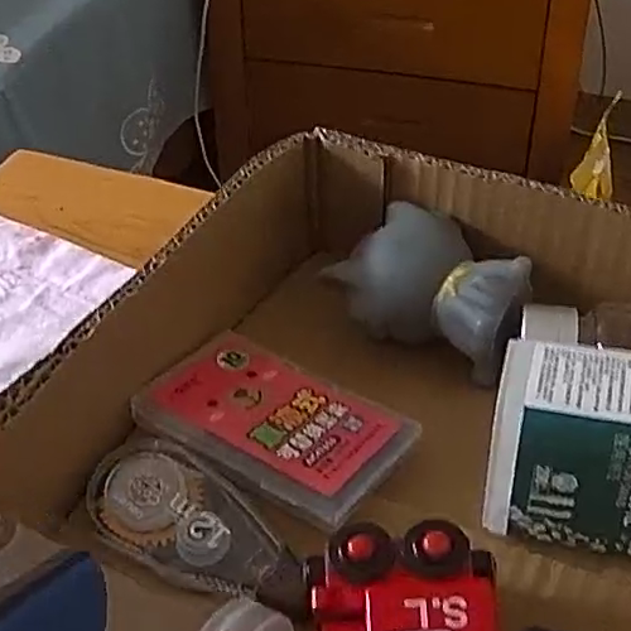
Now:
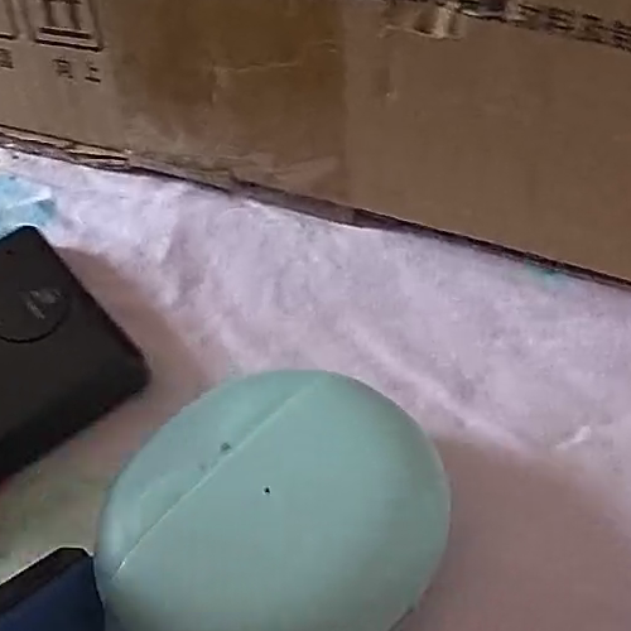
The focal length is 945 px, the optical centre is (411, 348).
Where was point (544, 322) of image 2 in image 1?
out of view
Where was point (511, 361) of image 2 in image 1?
out of view
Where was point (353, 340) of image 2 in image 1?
out of view
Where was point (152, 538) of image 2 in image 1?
out of view
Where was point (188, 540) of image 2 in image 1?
out of view
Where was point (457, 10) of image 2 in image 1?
out of view
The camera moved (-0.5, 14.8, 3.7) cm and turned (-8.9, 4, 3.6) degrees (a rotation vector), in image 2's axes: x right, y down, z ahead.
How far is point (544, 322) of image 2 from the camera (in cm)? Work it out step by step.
Same point in image 1: out of view, so can't triangulate
Estimated depth ≈ 18.9 cm
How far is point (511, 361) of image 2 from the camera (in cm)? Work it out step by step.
Same point in image 1: out of view, so can't triangulate
Estimated depth ≈ 18.5 cm
